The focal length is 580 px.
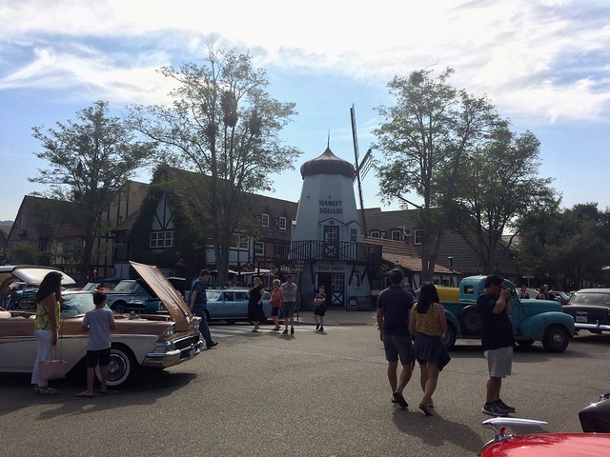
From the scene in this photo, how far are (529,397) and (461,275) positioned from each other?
133 feet

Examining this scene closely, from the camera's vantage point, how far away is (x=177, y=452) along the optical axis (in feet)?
18.1

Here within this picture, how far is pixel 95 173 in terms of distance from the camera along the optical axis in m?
41.3

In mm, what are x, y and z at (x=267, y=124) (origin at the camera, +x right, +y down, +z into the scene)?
(-2020, -5601, 31188)

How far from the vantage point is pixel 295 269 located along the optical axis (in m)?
33.5

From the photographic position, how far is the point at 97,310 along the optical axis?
8281mm

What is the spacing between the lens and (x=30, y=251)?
49750 millimetres

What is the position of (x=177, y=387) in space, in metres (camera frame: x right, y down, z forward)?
(-1.91, 2.39, 8.71)

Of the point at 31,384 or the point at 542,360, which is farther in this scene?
the point at 542,360

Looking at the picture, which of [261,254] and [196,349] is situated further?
[261,254]

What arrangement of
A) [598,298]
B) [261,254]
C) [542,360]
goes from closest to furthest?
[542,360] → [598,298] → [261,254]

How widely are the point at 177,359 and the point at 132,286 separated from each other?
53.2ft

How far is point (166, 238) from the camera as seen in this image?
46375 mm

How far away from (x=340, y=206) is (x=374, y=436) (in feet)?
107

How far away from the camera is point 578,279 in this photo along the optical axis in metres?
53.8

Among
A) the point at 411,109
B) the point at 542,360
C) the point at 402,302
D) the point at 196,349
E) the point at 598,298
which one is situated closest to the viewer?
the point at 402,302

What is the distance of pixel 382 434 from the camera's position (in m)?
6.20

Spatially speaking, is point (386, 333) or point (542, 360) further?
point (542, 360)

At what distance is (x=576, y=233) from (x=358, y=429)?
53059mm

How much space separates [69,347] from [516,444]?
7.24 meters

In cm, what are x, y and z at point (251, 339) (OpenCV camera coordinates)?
(-142, 294, 1538)

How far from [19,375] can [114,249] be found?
4372cm

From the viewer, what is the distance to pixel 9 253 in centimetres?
5216
